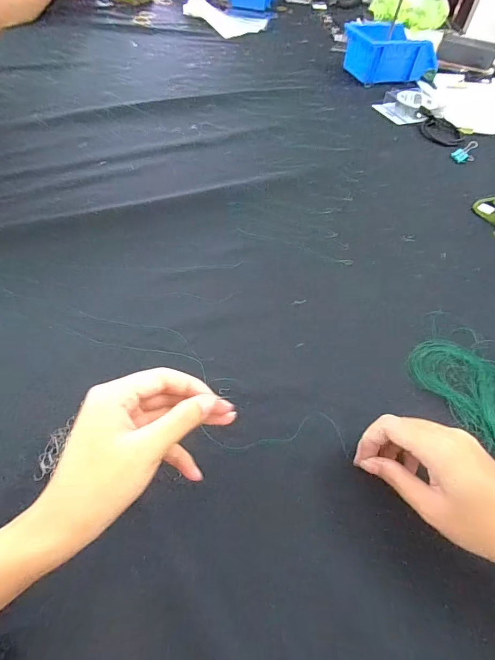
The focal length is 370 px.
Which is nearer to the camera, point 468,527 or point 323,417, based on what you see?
point 468,527

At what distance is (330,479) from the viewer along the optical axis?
1.015 feet

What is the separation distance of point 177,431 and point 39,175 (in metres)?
0.473

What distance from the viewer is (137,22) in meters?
0.918

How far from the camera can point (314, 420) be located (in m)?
0.331

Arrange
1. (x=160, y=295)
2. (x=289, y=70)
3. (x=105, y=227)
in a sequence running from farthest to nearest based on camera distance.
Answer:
(x=289, y=70) > (x=105, y=227) > (x=160, y=295)

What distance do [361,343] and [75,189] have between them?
0.423m

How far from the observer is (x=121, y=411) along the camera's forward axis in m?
0.214

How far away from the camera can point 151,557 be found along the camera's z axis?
0.277 meters

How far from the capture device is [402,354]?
0.375 m

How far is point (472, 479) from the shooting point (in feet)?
0.762

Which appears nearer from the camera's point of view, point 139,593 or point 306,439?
point 139,593

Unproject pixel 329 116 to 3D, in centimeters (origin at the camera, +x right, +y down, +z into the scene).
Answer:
(14.9, -38.7, 66.8)

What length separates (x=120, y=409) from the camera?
214mm

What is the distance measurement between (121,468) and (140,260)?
277mm

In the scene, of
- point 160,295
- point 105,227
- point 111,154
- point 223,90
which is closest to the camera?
point 160,295

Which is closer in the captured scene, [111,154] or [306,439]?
[306,439]

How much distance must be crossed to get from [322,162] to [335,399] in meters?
0.404

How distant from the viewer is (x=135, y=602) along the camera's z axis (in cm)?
26.4

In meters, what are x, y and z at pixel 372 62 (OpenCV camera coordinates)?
(0.250, -0.535, 0.738)

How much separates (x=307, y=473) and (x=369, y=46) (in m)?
0.821

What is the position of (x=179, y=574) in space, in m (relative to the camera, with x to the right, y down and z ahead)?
(-0.051, 0.185, 0.279)

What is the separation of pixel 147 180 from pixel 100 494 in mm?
453
